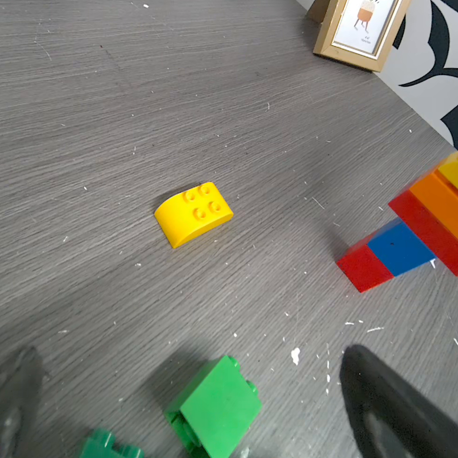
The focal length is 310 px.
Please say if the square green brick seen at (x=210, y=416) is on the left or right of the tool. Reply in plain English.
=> Aligning the TCP with the square green brick seen at (x=210, y=416) requires a shift to the right.
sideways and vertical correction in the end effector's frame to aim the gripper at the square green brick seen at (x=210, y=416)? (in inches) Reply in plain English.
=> The sideways and vertical offset from the gripper's axis to the square green brick seen at (x=210, y=416) is 0.5 in right and 3.3 in down.
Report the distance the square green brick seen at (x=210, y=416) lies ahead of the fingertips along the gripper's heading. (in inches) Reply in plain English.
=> In the pointing direction, the distance still to close between the jaws and the square green brick seen at (x=210, y=416) is 1.3 in.
